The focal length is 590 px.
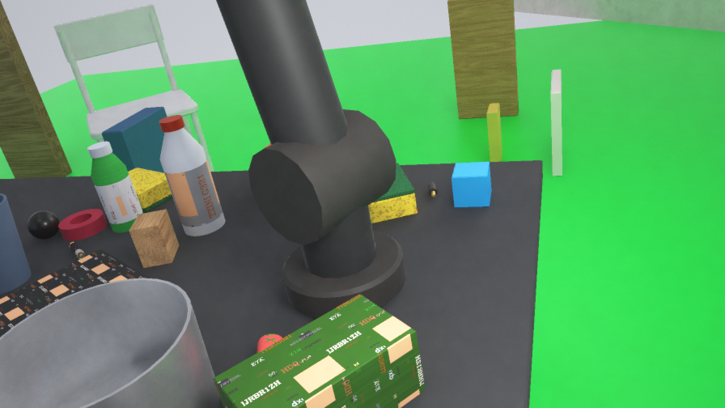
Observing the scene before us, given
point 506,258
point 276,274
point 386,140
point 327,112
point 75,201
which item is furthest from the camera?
point 75,201

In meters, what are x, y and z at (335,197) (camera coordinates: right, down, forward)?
(-0.025, -0.006, 0.533)

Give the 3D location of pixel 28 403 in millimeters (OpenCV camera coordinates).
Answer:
(-289, 173, 509)

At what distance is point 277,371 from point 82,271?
0.41 metres

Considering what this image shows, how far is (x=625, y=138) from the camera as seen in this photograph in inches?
100.88

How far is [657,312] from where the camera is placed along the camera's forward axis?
1554 millimetres

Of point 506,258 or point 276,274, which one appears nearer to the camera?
point 506,258

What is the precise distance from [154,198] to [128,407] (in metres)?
0.56

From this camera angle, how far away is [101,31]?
8.404 feet

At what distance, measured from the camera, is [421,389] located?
19.08 inches

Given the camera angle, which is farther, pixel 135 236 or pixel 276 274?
pixel 135 236

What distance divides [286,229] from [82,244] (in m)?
0.43

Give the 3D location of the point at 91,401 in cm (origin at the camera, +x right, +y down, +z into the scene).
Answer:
(-24.9, 18.1, 53.9)

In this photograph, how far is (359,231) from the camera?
1.924ft

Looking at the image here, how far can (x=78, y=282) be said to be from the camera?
0.71 m

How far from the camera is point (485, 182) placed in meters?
0.73

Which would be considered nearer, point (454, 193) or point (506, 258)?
point (506, 258)

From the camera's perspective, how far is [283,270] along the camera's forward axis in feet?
2.07

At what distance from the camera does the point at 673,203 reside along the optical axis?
2.02 meters

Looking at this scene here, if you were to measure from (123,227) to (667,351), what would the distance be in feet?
4.17

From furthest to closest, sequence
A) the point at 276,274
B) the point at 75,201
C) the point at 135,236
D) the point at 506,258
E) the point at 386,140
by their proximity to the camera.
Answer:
the point at 75,201, the point at 135,236, the point at 276,274, the point at 506,258, the point at 386,140

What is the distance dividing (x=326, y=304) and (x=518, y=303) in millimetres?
187

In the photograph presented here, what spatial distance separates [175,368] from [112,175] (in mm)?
470
